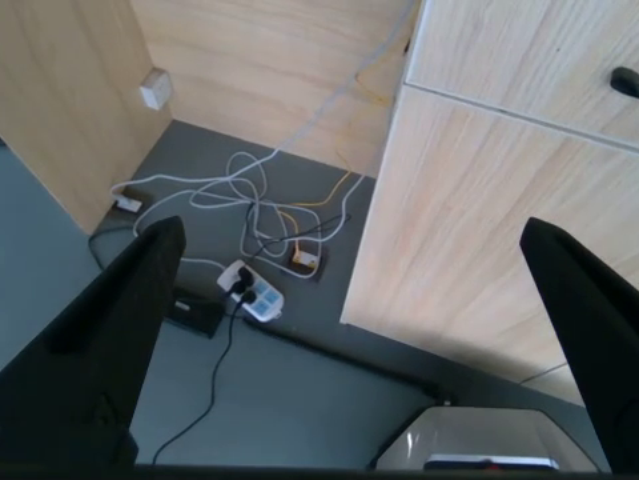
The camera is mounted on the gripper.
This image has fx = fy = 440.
Question: Is point (609, 115) out past 30 cm from the camera? Return a boolean.
Answer: True

Question: Work out whether point (286, 159) or point (301, 460) is the more distant one.
Answer: Point (286, 159)

Question: Point (180, 59) nearer to the lens than point (314, 428)? Return a boolean.
Answer: False

